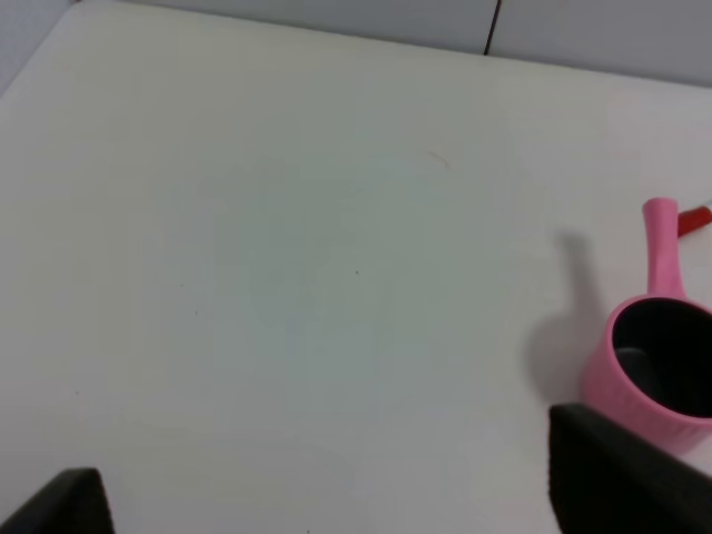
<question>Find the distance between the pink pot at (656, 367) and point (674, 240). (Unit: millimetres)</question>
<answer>92mm.</answer>
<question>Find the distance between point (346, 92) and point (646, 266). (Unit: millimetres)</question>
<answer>309mm.</answer>
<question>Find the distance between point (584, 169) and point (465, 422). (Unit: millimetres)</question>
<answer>283mm.</answer>
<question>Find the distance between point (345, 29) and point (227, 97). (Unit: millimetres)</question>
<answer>167mm.</answer>
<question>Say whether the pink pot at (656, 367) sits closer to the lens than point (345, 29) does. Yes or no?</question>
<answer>Yes.</answer>
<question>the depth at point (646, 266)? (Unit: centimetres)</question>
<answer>53cm.</answer>
